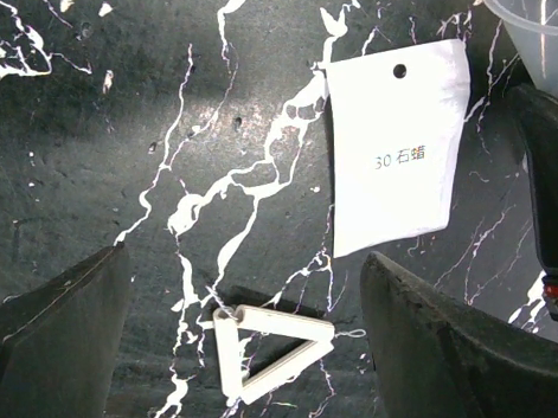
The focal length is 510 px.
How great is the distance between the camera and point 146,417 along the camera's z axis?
26.9cm

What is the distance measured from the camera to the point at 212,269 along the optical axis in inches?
9.11

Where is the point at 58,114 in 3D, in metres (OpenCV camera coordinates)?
(-0.078, -0.033, 0.176)

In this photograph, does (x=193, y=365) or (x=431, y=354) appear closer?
(x=431, y=354)

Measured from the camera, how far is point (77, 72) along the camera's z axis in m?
0.171

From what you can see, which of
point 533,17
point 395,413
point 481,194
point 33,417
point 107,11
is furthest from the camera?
point 481,194

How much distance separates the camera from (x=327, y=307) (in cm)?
26.5

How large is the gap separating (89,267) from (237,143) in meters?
0.094

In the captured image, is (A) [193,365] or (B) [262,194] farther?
(A) [193,365]

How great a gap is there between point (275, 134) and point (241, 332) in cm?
10.6

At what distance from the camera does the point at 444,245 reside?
268 millimetres

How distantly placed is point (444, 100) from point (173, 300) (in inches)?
5.76

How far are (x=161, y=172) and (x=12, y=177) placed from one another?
55 mm

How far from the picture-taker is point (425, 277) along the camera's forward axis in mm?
276

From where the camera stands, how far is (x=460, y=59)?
209mm

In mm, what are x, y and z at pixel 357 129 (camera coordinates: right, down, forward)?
(31, -32, 208)

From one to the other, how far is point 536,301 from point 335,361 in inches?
5.08

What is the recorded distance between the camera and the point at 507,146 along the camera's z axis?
0.246 metres

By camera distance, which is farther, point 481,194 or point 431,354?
point 481,194

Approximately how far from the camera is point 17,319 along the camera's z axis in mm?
90

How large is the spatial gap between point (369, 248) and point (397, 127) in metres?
0.066

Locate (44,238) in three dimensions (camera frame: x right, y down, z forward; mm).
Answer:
(-93, 12, 198)

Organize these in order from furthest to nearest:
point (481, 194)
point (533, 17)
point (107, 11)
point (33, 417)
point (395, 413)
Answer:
point (481, 194), point (533, 17), point (107, 11), point (395, 413), point (33, 417)
